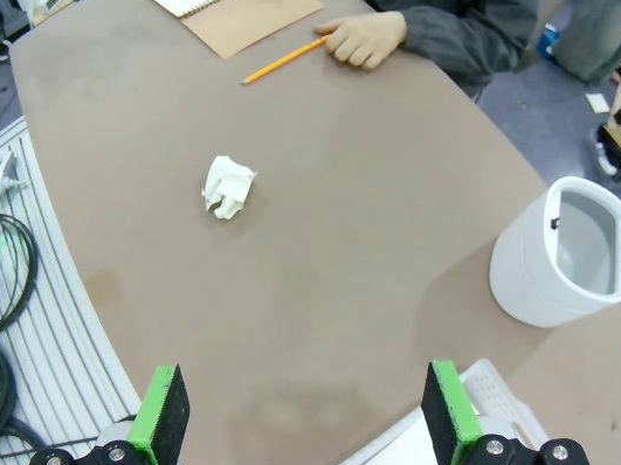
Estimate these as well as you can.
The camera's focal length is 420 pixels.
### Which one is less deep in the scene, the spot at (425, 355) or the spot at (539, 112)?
spot at (425, 355)

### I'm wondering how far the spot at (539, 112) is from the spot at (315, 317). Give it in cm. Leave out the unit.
179

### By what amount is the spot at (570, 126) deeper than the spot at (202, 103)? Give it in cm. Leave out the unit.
115

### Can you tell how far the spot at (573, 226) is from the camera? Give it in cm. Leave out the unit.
45

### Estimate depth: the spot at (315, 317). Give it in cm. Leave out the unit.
47

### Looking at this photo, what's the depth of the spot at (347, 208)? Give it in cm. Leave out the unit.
52

